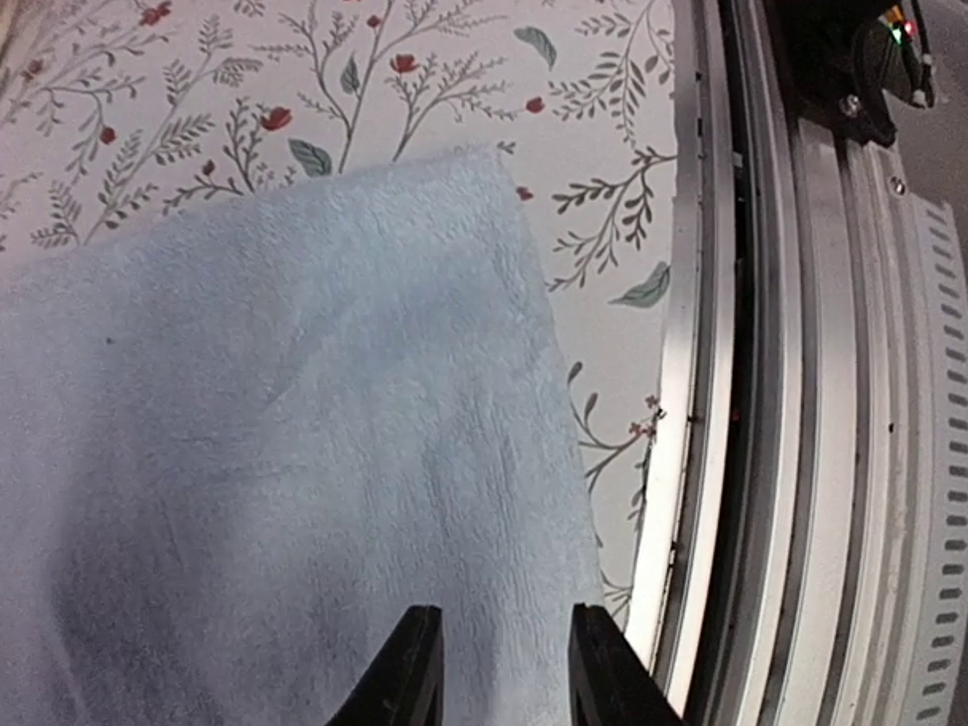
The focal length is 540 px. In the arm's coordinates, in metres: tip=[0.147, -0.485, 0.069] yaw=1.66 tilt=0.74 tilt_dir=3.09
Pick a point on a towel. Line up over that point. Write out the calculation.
Towel: pixel (288, 425)
Spot straight below the gripper: (480, 586)
Gap right in the image ≈ -0.059 m
Gap up in the image ≈ 0.047 m
Image right, in the arm's axes = (cos(yaw), sin(yaw)) = (cos(1.66), sin(1.66)) = (-0.089, 0.996)
Image up, in the arm's axes = (-sin(yaw), cos(yaw)) = (-0.996, -0.089)
Move = gap right × image right + gap up × image up = -0.059 × (-0.089, 0.996) + 0.047 × (-0.996, -0.089) = (-0.042, -0.063) m
New position = tip + move = (0.147, -0.485) + (-0.042, -0.063) = (0.105, -0.548) m
Length of the move = √((-0.042)² + (-0.063)²) = 0.076 m
Lined up to begin with (within 0.02 m)? 0.076 ≥ 0.02, so no
